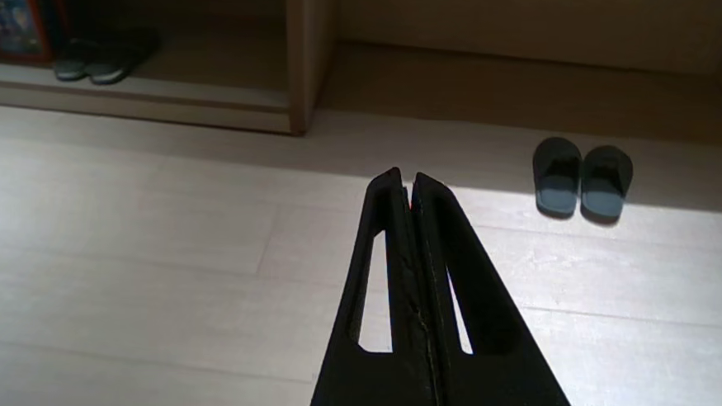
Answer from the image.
**Question:** If I'm looking through this camera, how far away is the spot at pixel (x=302, y=141)? A rough figure will do.
**Answer:** Around 1.3m

**Question:** If I'm looking through this camera, how far away is the spot at pixel (x=646, y=8)? A rough figure will do.
**Answer:** Around 1.5m

**Question:** If I'm looking through this camera, how far away is the spot at pixel (x=250, y=83)? A rough figure will do.
**Answer:** Around 1.3m

**Question:** If I'm looking through this camera, how far away is the spot at pixel (x=206, y=304)? A rough figure will do.
**Answer:** Around 0.9m

**Question:** If I'm looking through this camera, how far away is the spot at pixel (x=721, y=1)? A rough figure will do.
**Answer:** Around 1.5m

